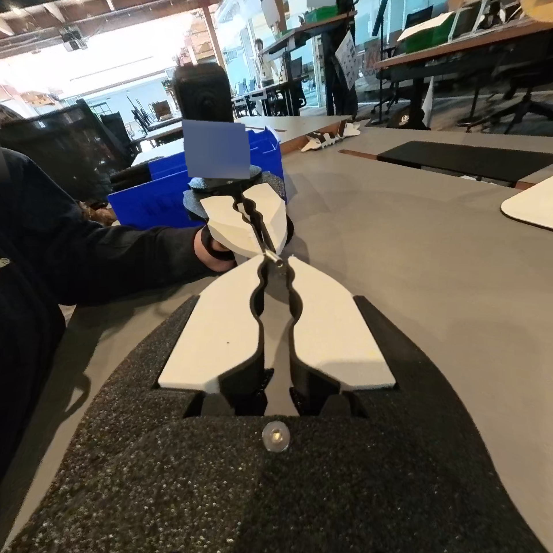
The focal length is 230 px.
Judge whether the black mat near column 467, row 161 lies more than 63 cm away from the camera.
No
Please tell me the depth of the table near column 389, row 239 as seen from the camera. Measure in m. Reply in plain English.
The distance from the camera to the table near column 389, row 239 is 0.274 m.
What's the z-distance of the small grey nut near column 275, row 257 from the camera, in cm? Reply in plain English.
Relative to the camera, the small grey nut near column 275, row 257 sits at a depth of 15.0 cm.
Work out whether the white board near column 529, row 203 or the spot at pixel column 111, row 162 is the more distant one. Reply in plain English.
As for the white board near column 529, row 203 and the spot at pixel column 111, row 162, the farther away is the spot at pixel column 111, row 162.
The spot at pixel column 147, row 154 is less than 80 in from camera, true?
Yes
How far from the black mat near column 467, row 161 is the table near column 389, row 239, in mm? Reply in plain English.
The direct distance between the table near column 389, row 239 and the black mat near column 467, row 161 works out to 241 mm.
